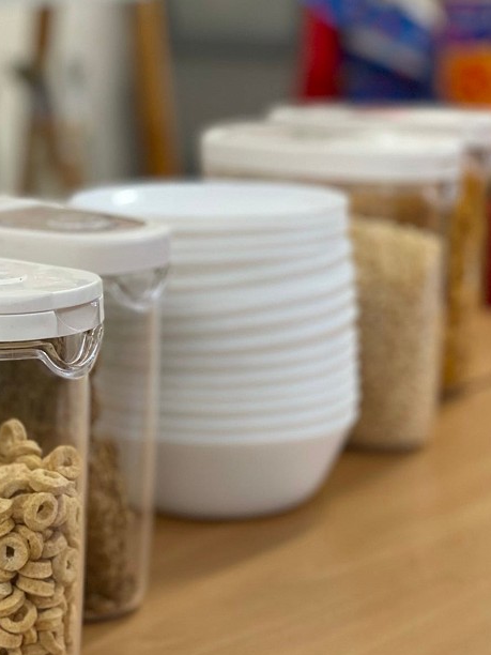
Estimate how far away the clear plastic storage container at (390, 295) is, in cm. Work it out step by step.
Endpoints: (351, 131), (353, 446)
Actual span ≈ 19.0 cm
Apparent span = sqrt((353 - 351)^2 + (446 - 131)^2) = 315 px
Focal length ≈ 2050 px
Depth = focal length * actual span / apparent span = 2050 * 19.0 / 315 = 123.7 cm
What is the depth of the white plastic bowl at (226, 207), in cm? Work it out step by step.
Endpoints: (73, 205), (347, 205)
Actual span ≈ 14.9 cm
Apparent span = 347 - 73 = 274 px
Depth = focal length * actual span / apparent span = 2050 * 14.9 / 274 = 111.5 cm
